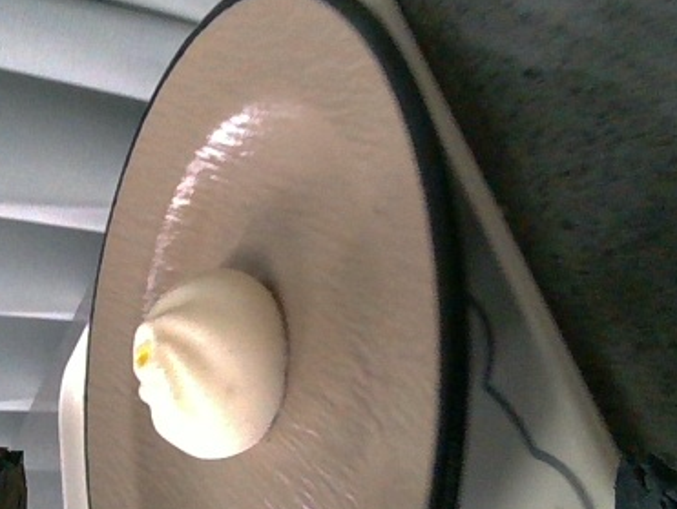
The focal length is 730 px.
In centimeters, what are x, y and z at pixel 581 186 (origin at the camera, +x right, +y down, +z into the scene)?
(5.2, -1.4, 16.8)

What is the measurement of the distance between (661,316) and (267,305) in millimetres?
113

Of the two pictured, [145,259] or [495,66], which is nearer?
[495,66]

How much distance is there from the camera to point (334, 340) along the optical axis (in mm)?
203

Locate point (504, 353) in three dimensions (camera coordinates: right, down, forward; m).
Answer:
(0.038, 0.023, 0.172)

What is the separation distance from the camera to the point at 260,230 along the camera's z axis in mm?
241

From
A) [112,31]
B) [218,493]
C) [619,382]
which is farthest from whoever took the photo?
[112,31]

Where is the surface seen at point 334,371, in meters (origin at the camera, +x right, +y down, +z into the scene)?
(-0.001, 0.032, 0.201)

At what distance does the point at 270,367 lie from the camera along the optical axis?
215 mm

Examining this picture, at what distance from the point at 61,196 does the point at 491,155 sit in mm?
310

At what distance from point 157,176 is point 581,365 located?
6.87 inches

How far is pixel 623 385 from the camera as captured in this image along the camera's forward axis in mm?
153

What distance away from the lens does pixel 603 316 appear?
0.159 m

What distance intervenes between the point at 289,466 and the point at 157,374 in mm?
48

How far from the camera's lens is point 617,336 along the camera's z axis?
0.511 ft

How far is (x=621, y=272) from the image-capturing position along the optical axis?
0.515 ft

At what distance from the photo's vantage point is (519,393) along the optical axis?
167 mm

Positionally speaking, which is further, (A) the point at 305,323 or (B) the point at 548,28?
(A) the point at 305,323

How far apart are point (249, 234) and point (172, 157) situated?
1.88 inches

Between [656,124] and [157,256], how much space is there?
0.188 m

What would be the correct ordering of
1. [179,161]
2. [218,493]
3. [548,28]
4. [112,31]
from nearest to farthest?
1. [548,28]
2. [218,493]
3. [179,161]
4. [112,31]

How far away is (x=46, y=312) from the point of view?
520mm

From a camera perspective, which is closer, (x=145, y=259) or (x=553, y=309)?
(x=553, y=309)
